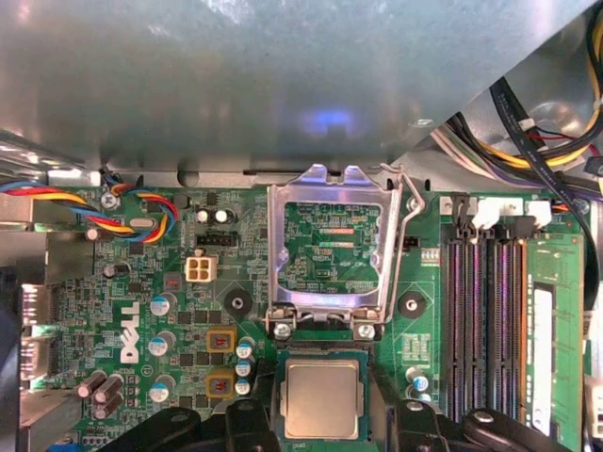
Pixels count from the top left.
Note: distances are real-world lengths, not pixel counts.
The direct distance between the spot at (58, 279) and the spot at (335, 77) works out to 13 centimeters.
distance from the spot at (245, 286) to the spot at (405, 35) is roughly 13 centimeters
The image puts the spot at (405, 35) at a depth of 5 centimeters.
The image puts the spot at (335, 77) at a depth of 7 centimeters.
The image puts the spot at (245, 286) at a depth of 16 centimeters.
